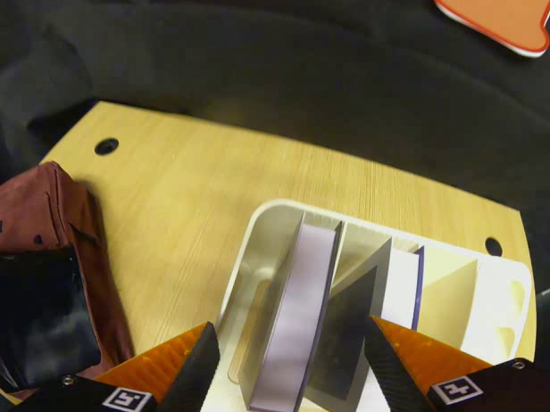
Please report the distance between the lens and the desk at [171, 189]. Use centimeters. Number only.
46.2
Please report the distance between the lens and the bookshelf at [493, 296]. Use centimeters. Number only.
23.1
Please report the distance between the lens and point [208, 164]. Use centimeters. Number only.
50.0
Please report the distance between the lens and point [78, 70]. Use centimeters. Number only.
40.4
Please report the distance between the lens and point [437, 93]. Use centimeters. Number only.
31.0
Please report the distance between the lens and point [115, 256]. Use centimeters. Number only.
38.6
